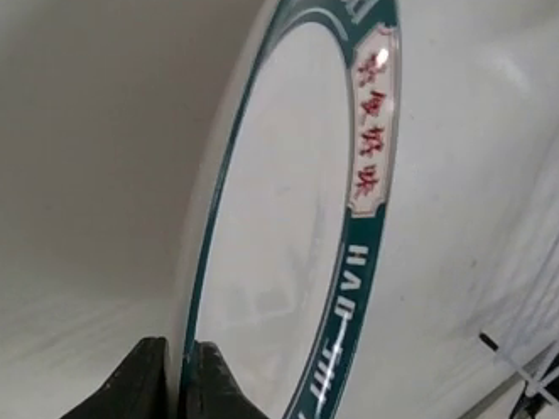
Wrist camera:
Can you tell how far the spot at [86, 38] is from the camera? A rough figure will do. Around 146 mm.
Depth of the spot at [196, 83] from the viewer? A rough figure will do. 177 mm.
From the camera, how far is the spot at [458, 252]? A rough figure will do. That's 379 mm.
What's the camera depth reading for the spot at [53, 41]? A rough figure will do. About 141 mm.
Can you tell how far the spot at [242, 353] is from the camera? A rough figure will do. Somewhere near 210 mm.
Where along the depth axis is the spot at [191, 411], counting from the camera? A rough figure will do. I'd say 97 mm.
